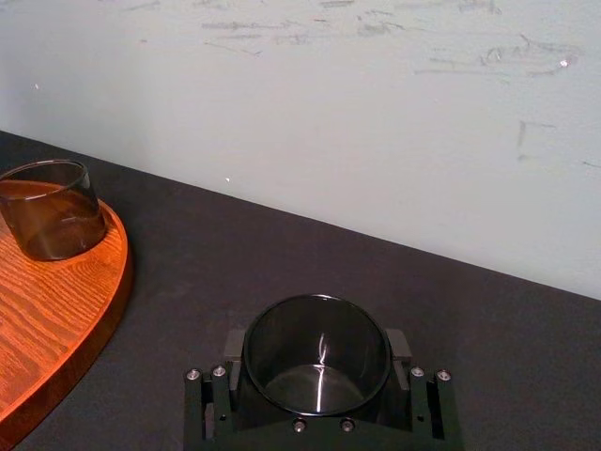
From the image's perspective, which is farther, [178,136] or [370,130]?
[178,136]

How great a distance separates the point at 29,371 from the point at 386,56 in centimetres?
31.7

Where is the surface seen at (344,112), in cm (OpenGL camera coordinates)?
(3.5, 10.1, -31.2)

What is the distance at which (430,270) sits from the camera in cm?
31.2

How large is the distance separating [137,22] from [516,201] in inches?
15.06

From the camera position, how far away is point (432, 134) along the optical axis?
0.290 meters

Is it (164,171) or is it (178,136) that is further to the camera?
(164,171)

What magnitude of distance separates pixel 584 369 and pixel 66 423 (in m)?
0.309

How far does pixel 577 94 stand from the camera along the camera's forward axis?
239 mm

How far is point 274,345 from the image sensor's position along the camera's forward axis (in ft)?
0.619

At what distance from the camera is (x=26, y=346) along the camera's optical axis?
0.232 m

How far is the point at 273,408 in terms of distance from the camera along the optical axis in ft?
0.494

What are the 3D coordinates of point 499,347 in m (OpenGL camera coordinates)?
(0.132, -0.078, -0.246)

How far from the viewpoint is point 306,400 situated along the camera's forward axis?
0.186 m

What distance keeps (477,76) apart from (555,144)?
0.238 feet

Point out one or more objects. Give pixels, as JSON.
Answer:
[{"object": "dark smoked glass", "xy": [318, 361]}]

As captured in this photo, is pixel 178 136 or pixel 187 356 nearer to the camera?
pixel 187 356

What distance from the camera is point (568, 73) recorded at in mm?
235
